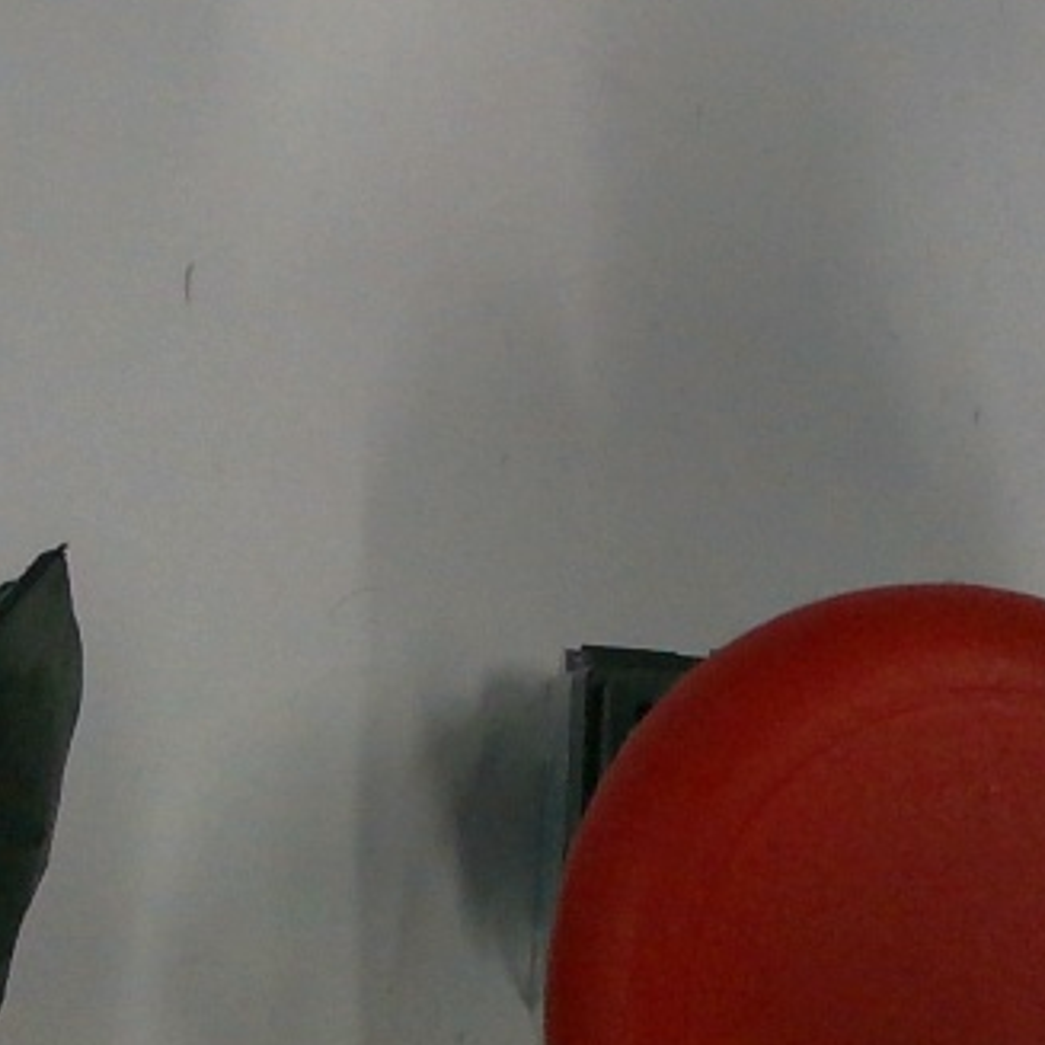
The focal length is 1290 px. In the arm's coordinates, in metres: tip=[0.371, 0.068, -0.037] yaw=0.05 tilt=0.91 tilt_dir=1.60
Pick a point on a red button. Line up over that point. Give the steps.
Red button: pixel (941, 829)
Where the gripper would land: (565, 666)
Offset right in the image ≈ 0.013 m
Offset up in the image ≈ -0.016 m
Image right, in the arm's axes = (cos(yaw), sin(yaw)) = (cos(0.05), sin(0.05)) = (0.999, 0.050)
Image up, in the arm's axes = (-sin(yaw), cos(yaw)) = (-0.050, 0.999)
Move = offset right · image right + offset up · image up = 0.013 · (0.999, 0.050) + (-0.016) · (-0.050, 0.999) = (0.014, -0.015) m
Goal = tip + move = (0.371, 0.068) + (0.014, -0.015) = (0.385, 0.053) m
Distance to move = √(0.014² + (-0.015)²) = 0.021 m
Lined up before the move (within 0.02 m)? 0.021 ≥ 0.02, so no
